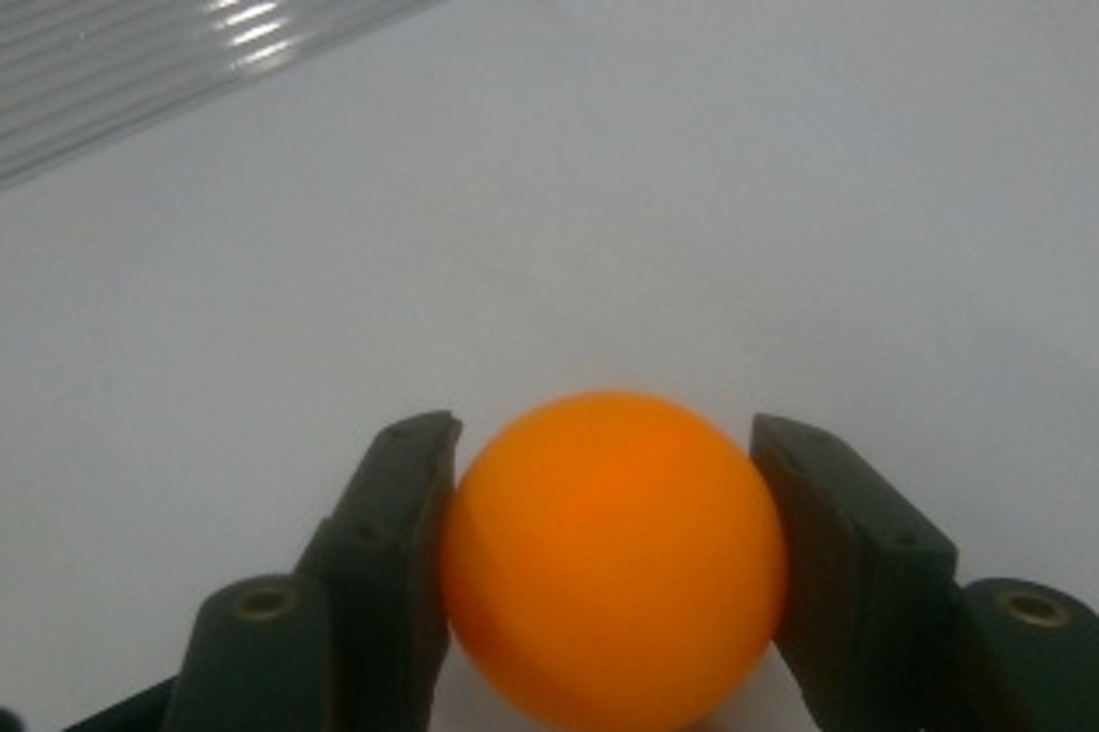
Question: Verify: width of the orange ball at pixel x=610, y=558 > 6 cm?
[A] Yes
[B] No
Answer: B

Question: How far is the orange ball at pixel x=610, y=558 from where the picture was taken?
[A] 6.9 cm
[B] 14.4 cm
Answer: A

